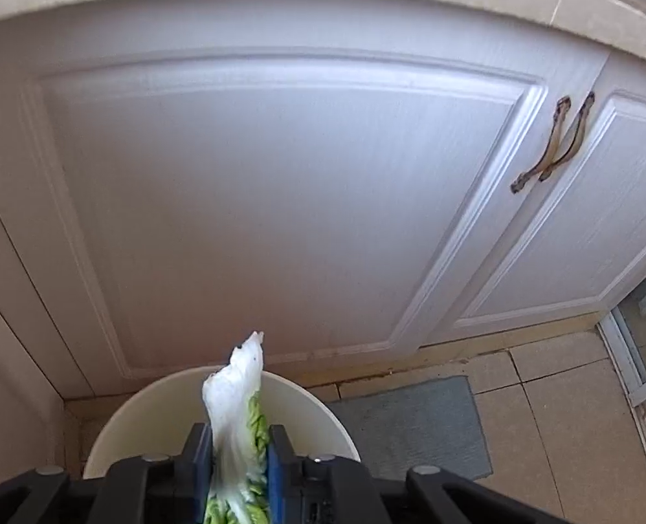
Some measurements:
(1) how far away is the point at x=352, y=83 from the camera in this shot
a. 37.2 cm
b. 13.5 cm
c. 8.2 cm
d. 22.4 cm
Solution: a
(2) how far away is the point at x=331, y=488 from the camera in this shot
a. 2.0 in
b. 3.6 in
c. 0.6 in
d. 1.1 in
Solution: b
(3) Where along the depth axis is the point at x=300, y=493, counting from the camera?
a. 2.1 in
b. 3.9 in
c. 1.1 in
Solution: b
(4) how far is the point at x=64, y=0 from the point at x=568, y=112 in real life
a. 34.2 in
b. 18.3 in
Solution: b
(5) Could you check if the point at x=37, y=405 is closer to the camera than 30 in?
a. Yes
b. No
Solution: a
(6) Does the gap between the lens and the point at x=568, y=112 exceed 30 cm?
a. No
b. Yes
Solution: b
